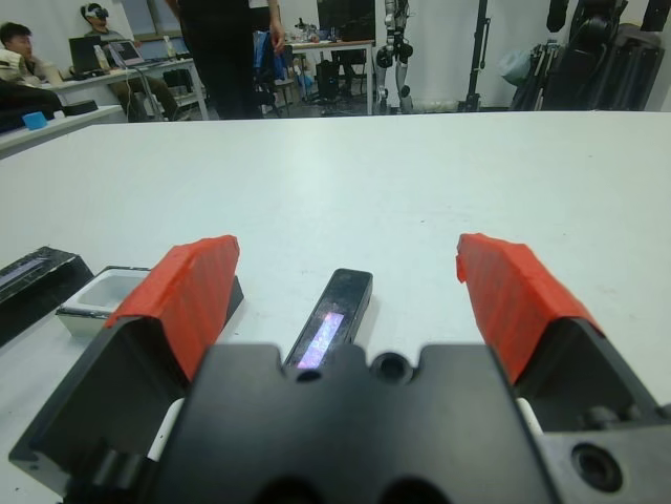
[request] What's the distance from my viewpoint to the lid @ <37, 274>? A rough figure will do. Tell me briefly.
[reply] Close to 0.22 m.
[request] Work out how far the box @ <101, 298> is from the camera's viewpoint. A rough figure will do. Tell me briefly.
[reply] Close to 0.21 m.
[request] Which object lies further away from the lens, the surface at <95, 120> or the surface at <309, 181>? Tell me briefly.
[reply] The surface at <95, 120> is the more distant one.
